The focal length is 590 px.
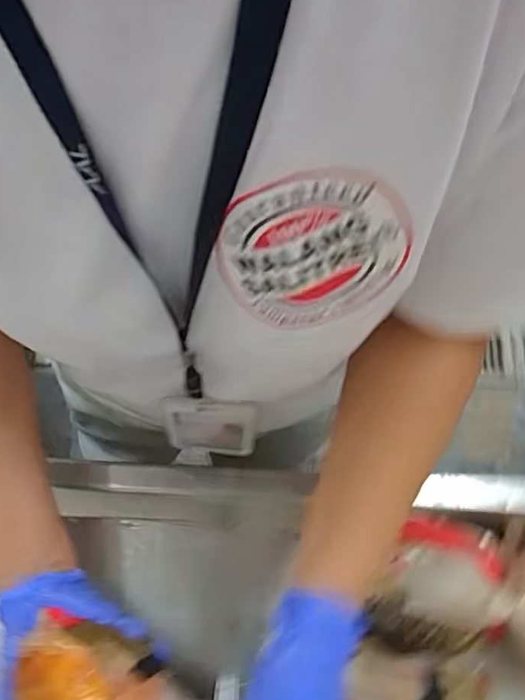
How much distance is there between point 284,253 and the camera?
0.26 m

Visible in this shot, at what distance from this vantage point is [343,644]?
12.27 inches

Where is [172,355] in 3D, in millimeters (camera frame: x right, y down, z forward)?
(-50, 5, 322)

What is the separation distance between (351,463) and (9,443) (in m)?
0.24

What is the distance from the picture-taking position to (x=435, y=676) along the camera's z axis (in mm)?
404

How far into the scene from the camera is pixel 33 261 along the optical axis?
0.893 feet

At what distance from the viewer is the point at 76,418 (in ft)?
2.38

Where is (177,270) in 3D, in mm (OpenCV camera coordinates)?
(-38, -32, 265)

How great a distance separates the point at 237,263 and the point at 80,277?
0.07 m

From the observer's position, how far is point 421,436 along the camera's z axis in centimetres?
35.6

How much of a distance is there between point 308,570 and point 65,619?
15.4 cm

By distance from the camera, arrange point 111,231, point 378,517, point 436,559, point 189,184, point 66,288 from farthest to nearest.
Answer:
1. point 436,559
2. point 378,517
3. point 66,288
4. point 111,231
5. point 189,184

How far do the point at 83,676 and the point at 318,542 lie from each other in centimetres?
15.9

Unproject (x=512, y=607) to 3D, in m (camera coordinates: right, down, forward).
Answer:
(0.186, 0.192, 0.417)

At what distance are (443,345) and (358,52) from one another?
0.21 m

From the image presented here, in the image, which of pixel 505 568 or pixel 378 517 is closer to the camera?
pixel 378 517

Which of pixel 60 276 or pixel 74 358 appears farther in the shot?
pixel 74 358

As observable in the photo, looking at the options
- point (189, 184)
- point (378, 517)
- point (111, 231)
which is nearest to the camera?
point (189, 184)

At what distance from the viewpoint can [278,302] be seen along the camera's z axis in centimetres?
28.2

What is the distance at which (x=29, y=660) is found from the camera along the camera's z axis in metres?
0.32

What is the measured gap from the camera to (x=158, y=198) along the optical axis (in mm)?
235

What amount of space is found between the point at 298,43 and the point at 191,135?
1.73 inches

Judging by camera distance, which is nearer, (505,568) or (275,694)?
(275,694)
